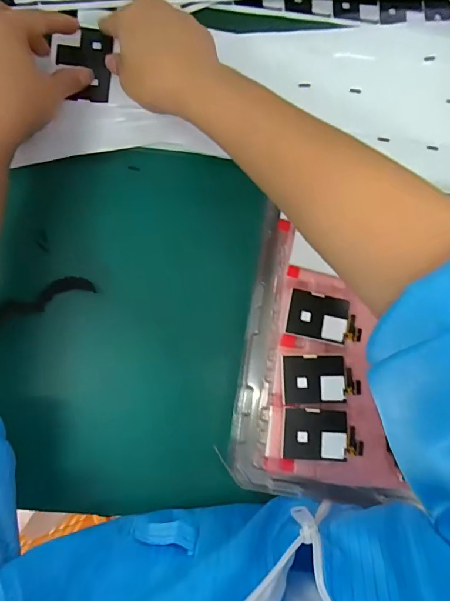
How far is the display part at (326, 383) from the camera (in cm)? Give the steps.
Edge pixels: (283, 384), (359, 381)
Actual size: about 5.6 cm
Size in the image = sqrt((359 - 283)^2 + (384 - 381)^2) = 76 px
Focal length: about 400 px
Depth = focal length * actual size / size in the image = 400 * 5.6 / 76 = 29.5 cm
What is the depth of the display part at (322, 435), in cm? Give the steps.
Edge pixels: (283, 438), (363, 443)
Actual size: about 5.7 cm
Size in the image = sqrt((363 - 283)^2 + (443 - 438)^2) = 80 px
Depth = focal length * actual size / size in the image = 400 * 5.7 / 80 = 28.5 cm
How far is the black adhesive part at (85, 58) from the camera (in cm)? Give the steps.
Edge pixels: (85, 28), (85, 100)
Actual size: about 6.1 cm
Size in the image = 100 - 28 = 72 px
Depth = focal length * actual size / size in the image = 400 * 6.1 / 72 = 33.9 cm
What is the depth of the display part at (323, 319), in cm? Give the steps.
Edge pixels: (287, 314), (361, 329)
Actual size: about 5.6 cm
Size in the image = sqrt((361 - 287)^2 + (329 - 314)^2) = 76 px
Depth = focal length * actual size / size in the image = 400 * 5.6 / 76 = 29.5 cm
